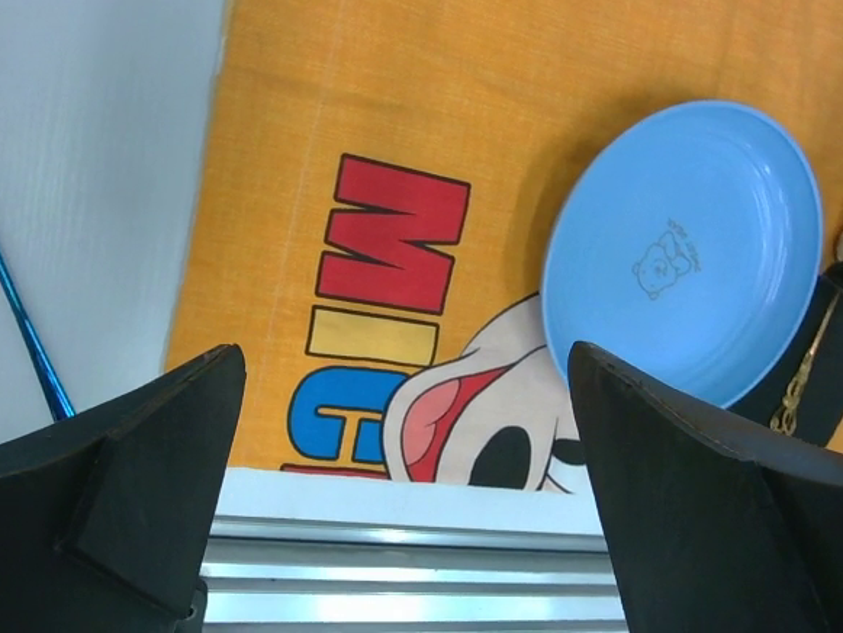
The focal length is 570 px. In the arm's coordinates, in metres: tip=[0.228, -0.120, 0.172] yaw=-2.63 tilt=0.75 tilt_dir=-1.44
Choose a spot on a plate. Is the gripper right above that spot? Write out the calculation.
Plate: at (681, 263)
Spot straight below the gripper: (308, 269)
Offset right in the image ≈ 0.234 m
Offset up in the image ≈ -0.009 m
Image right, in the arm's axes = (cos(yaw), sin(yaw)) = (cos(-2.63), sin(-2.63)) = (-0.872, -0.490)
Image up, in the arm's axes = (-sin(yaw), cos(yaw)) = (0.490, -0.872)
Move = offset right × image right + offset up × image up = 0.234 × (-0.872, -0.490) + (-0.009) × (0.490, -0.872) = (-0.208, -0.107) m
New position = tip + move = (0.228, -0.120) + (-0.208, -0.107) = (0.020, -0.227) m
Length of the move = √((-0.208)² + (-0.107)²) = 0.234 m
Lined up (within 0.02 m)? 0.234 ≥ 0.02, so no
